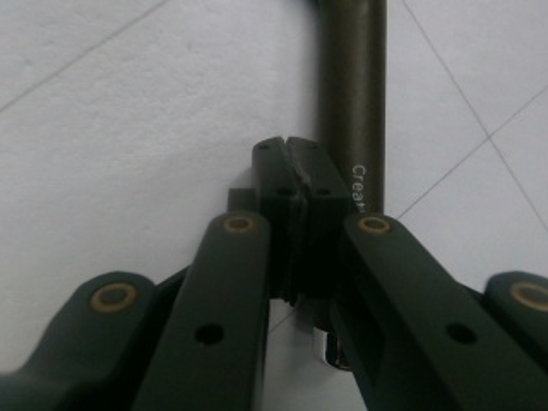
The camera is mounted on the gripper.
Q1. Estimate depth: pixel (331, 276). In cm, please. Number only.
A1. 8.7

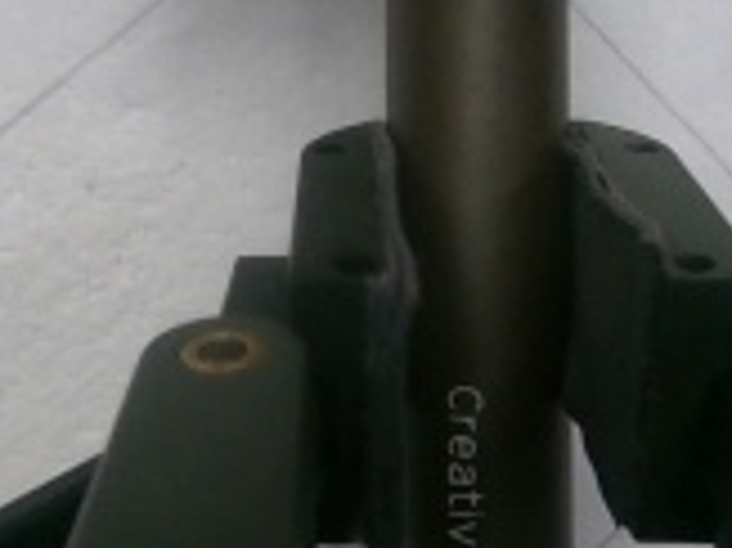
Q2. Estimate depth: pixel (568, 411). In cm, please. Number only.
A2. 9.8

